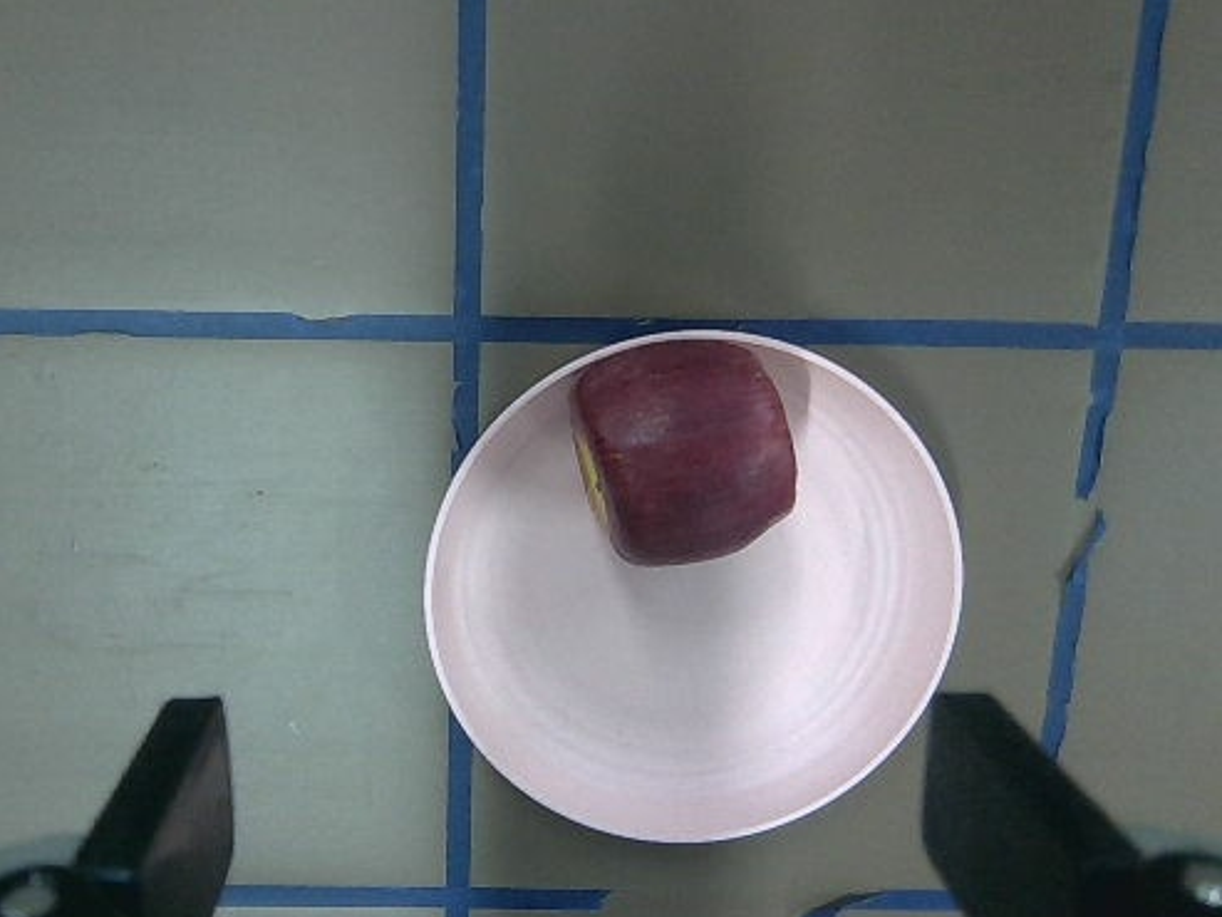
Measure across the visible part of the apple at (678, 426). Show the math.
Actual size ≈ 7.3 cm
Opposite edges: (658, 343), (712, 559)
Size in pixels = √((712 - 658)² + (559 - 343)²) = 223 px
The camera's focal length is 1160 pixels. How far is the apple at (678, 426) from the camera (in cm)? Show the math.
Distance from the camera = focal length · actual size / size in pixels = 1160 · 7.3 / 223 = 38.0 cm
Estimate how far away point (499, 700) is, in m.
0.447
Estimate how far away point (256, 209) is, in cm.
42.0
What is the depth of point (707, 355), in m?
0.377
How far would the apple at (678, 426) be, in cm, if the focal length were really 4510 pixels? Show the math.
Distance from the camera = focal length · actual size / size in pixels = 4510 · 7.3 / 223 = 147.6 cm
